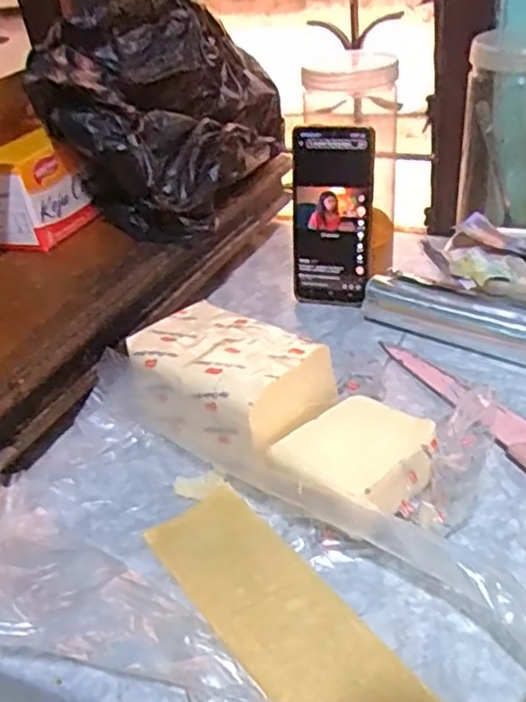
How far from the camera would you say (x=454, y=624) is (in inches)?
14.15

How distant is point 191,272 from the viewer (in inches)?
26.66

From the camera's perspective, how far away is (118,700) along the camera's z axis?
34.9 cm

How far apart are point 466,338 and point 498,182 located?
215 millimetres

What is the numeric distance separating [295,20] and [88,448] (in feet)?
1.948

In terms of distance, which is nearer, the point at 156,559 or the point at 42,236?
the point at 156,559

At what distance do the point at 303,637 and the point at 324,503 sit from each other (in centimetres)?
7.7

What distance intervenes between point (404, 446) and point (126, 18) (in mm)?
538

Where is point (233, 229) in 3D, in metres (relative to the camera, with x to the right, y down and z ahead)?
(-0.031, -0.131, 0.742)

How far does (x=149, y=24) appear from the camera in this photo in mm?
725

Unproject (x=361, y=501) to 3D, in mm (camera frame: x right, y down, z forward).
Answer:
(58, 88, 378)

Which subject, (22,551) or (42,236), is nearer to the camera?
(22,551)

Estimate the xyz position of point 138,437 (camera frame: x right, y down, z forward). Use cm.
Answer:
(-9.6, 6.8, 51.4)

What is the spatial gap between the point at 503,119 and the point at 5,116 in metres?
0.503

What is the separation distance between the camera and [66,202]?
27.25 inches

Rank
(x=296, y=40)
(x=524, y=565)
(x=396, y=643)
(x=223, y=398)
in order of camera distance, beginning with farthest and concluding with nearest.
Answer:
(x=296, y=40)
(x=223, y=398)
(x=524, y=565)
(x=396, y=643)

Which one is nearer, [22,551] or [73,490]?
[22,551]

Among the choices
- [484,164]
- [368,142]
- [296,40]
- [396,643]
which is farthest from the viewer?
[296,40]

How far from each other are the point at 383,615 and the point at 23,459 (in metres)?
0.288

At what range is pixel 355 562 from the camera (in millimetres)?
402

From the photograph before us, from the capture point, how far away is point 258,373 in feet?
1.511

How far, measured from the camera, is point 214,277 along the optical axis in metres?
0.713

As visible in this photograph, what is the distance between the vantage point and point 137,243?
26.39 inches
